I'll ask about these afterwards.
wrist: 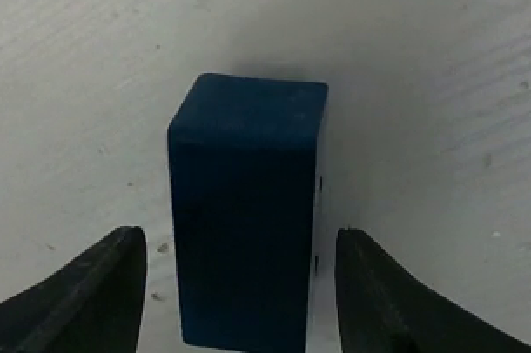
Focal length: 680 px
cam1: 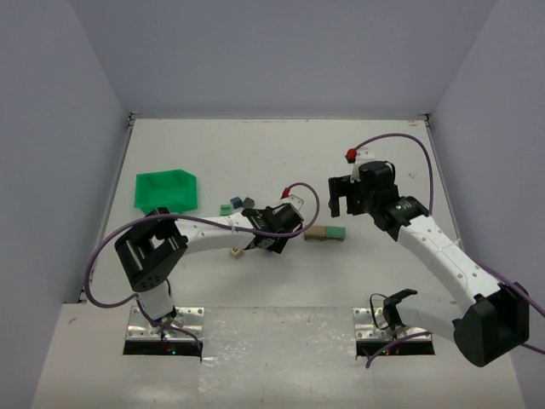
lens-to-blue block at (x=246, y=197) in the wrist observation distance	136 millimetres
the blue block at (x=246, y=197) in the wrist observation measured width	29 millimetres
